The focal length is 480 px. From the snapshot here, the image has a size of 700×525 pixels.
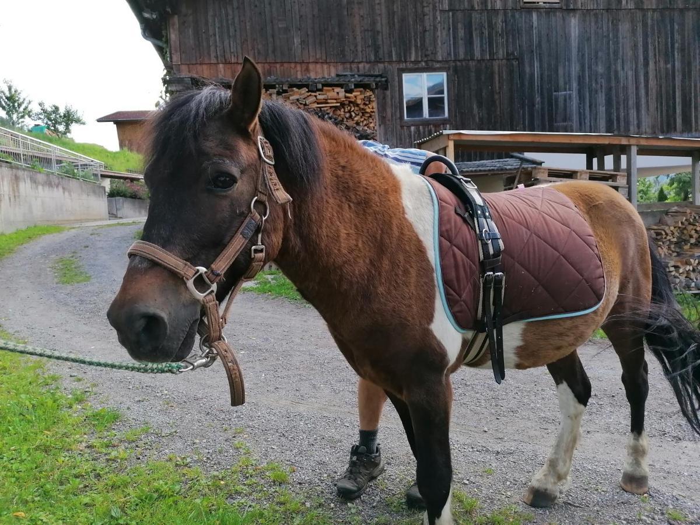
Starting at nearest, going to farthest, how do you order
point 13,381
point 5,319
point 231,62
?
1. point 13,381
2. point 5,319
3. point 231,62

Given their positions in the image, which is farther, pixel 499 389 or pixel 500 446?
pixel 499 389

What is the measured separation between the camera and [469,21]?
11938mm

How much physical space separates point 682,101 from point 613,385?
11500 mm

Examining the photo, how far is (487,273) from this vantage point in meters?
2.10

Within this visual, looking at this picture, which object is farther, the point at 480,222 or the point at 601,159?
the point at 601,159

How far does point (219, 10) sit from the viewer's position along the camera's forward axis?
35.6ft

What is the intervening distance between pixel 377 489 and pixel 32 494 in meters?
2.00

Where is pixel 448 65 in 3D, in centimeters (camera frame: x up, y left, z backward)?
(495, -248, -1191)

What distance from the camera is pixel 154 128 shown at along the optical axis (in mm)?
1715

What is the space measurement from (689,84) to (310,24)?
396 inches

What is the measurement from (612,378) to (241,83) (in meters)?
4.63

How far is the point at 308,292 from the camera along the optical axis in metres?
2.00

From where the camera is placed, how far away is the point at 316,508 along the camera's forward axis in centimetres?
271

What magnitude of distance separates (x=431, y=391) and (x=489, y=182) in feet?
34.6

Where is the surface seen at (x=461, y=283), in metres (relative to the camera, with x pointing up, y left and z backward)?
(-0.09, -0.48, -2.04)

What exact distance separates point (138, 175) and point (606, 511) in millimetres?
31931

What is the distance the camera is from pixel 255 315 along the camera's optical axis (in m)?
7.45

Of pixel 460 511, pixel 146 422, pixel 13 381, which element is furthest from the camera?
pixel 13 381

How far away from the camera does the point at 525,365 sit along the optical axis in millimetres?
2484

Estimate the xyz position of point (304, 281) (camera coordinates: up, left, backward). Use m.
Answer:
(-0.08, 0.19, -1.97)

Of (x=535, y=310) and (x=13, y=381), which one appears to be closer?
(x=535, y=310)

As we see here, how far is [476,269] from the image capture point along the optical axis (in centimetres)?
210
